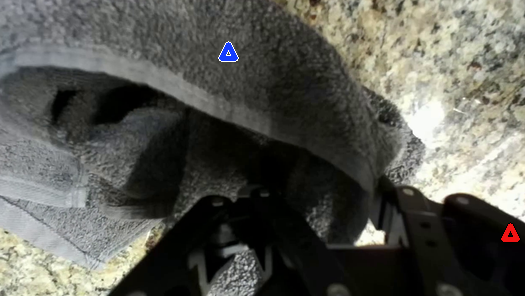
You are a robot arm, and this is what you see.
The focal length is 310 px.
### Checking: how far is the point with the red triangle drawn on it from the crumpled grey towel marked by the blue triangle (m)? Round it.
about 0.11 metres

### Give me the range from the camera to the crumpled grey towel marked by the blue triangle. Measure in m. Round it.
about 0.11 metres

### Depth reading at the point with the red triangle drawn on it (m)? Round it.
about 0.10 metres

